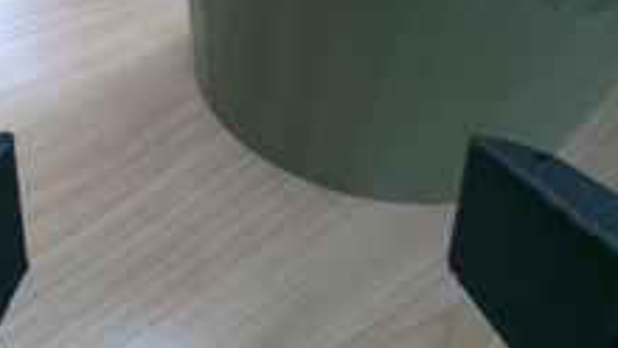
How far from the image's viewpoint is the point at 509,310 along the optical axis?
101mm

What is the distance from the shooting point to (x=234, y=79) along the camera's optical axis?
21.7 centimetres

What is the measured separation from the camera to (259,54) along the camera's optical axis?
0.198 metres

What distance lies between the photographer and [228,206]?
21.5 centimetres

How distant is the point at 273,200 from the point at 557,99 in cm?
9.5

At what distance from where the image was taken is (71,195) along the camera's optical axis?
0.681ft

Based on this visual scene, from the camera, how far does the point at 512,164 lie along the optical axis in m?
0.101

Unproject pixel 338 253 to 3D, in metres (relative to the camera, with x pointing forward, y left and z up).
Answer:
(0.208, -0.009, -0.027)

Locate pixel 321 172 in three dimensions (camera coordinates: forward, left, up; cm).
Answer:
(22.2, -0.4, 0.0)

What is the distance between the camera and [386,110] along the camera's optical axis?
0.632ft

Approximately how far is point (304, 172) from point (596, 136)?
0.408 feet

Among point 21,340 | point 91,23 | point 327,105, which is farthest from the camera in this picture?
point 91,23

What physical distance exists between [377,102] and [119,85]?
0.118 m

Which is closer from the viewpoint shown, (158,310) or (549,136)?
(158,310)

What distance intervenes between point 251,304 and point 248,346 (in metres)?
0.014

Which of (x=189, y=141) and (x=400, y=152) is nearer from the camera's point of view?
(x=400, y=152)

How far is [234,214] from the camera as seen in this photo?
213mm

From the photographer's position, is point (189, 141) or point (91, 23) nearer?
point (189, 141)

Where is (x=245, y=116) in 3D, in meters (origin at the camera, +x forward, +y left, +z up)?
(0.224, 0.024, 0.021)

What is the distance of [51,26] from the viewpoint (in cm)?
27.2

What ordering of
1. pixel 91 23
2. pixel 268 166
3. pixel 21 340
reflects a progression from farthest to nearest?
pixel 91 23 > pixel 268 166 > pixel 21 340

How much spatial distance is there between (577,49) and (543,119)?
0.030m

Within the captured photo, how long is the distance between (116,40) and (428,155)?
0.151 meters
